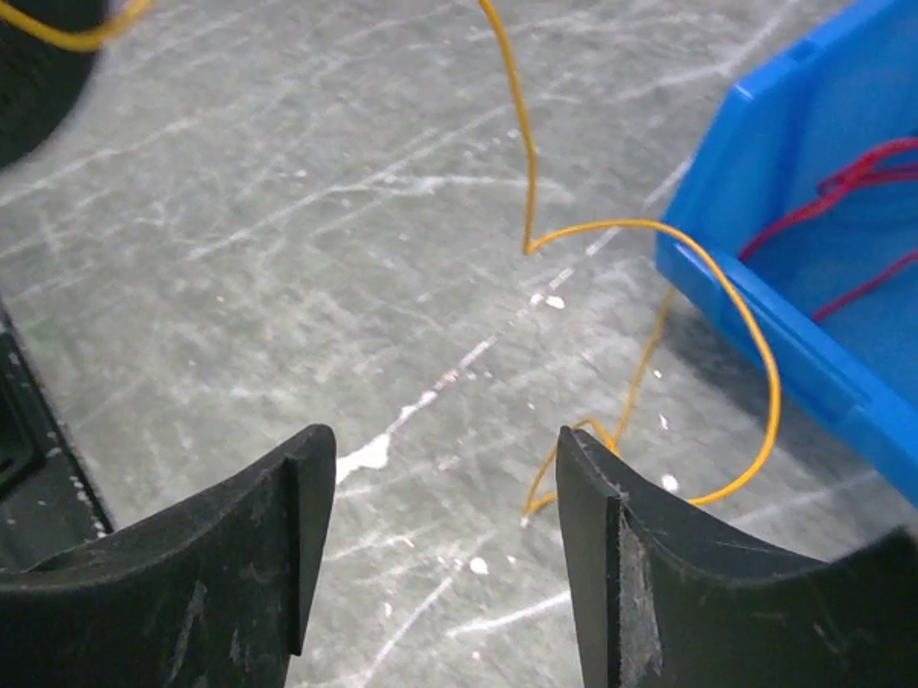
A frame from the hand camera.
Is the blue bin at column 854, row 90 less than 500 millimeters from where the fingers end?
Yes
